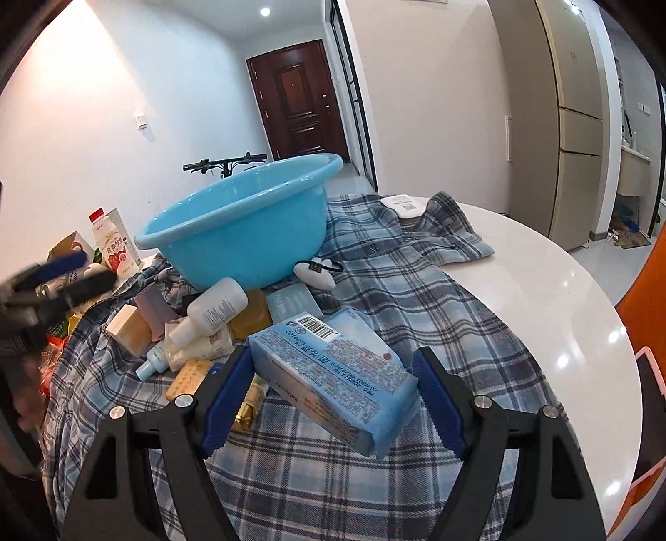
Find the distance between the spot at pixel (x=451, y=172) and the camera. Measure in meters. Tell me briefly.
The spot at pixel (x=451, y=172) sits about 1.406 m away.
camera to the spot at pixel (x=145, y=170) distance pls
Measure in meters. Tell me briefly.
Estimated at 1.009 m.
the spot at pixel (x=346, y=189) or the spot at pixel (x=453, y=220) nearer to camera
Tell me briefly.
The spot at pixel (x=453, y=220) is nearer the lens.
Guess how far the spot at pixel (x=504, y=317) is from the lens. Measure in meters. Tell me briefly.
I'd say 0.203 m.
